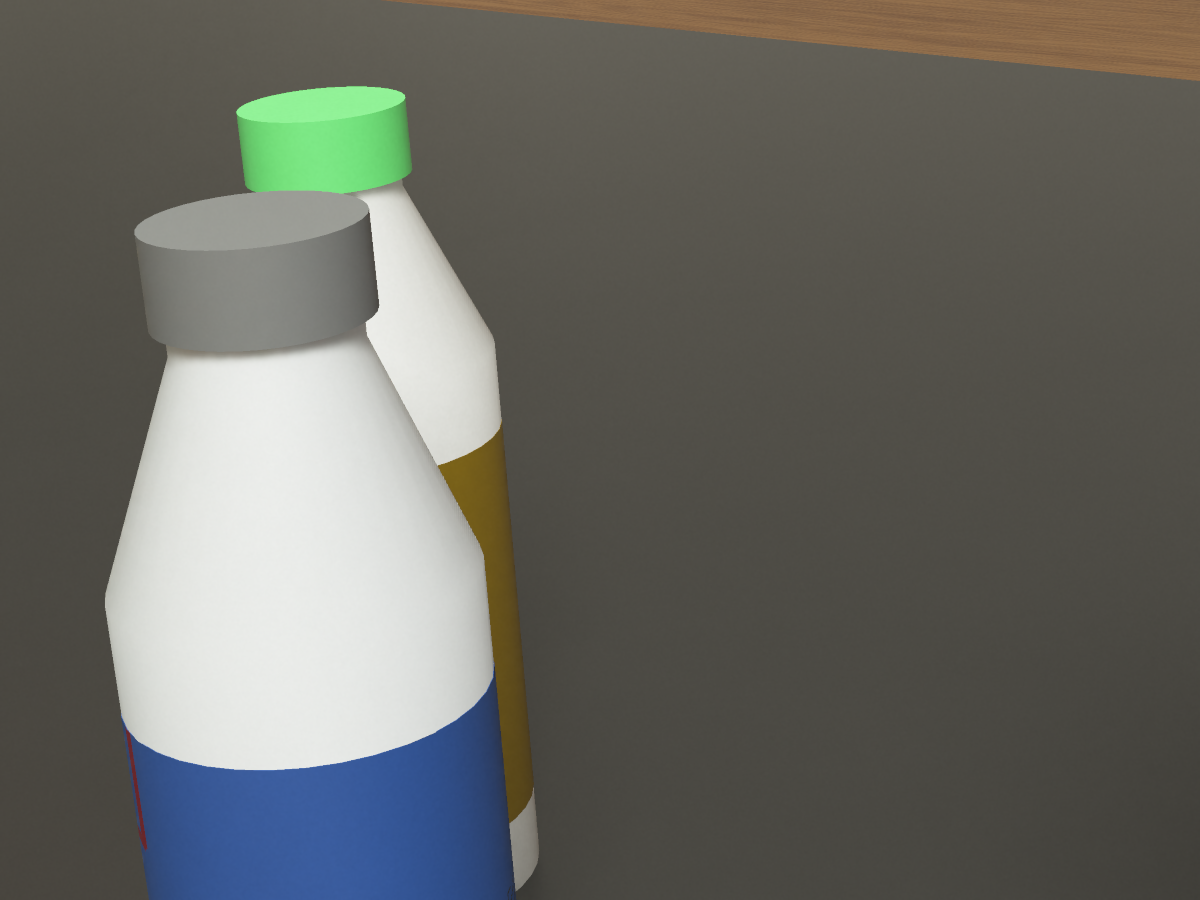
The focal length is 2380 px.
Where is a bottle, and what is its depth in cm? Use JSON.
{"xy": [297, 585], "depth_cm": 29.8}
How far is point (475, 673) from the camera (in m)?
0.316
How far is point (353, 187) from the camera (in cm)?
41.3
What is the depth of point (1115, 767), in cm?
49.0
